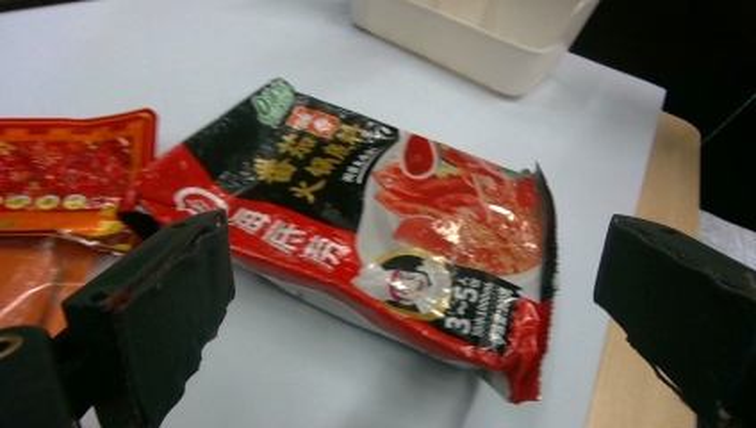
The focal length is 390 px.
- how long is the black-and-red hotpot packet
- 195 millimeters.
